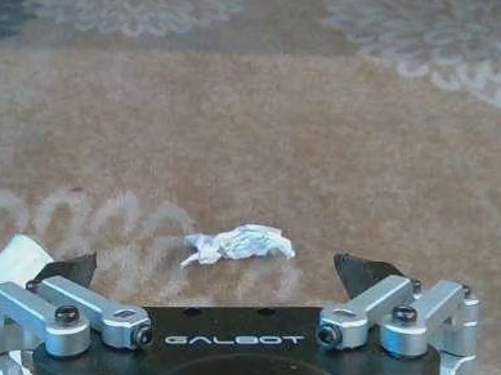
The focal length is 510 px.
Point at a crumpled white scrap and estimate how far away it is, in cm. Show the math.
Pixel: (238, 245)
Endpoints: (193, 247), (288, 240)
Span in pixels = sqrt((288 - 193)^2 + (247 - 240)^2) = 95 px
Physical span: about 6.8 cm
Distance = focal length * physical span / span in pixels = 510 * 6.8 / 95 = 36.5 cm
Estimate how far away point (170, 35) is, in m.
0.65
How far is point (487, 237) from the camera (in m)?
0.40
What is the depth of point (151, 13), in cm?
70.2
